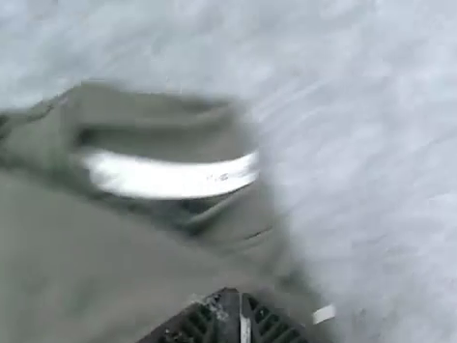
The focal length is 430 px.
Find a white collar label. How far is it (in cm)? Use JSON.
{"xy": [168, 177], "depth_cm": 14.7}
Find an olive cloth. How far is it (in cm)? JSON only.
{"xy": [75, 278], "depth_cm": 14.7}
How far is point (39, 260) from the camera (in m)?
0.145
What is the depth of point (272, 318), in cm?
12.0
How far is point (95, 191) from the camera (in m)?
0.146
